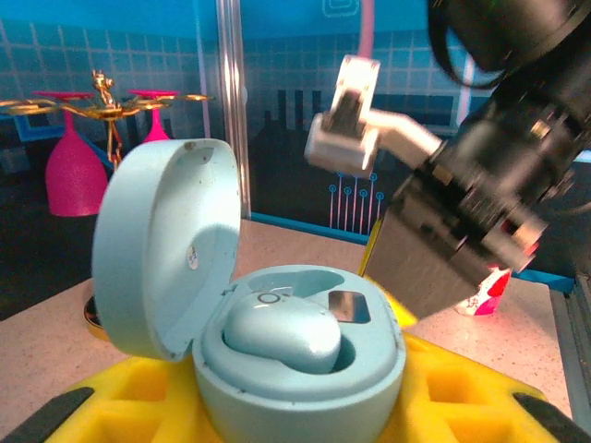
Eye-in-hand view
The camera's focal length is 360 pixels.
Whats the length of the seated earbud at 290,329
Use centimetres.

2.0

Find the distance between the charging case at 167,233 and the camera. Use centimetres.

7.2

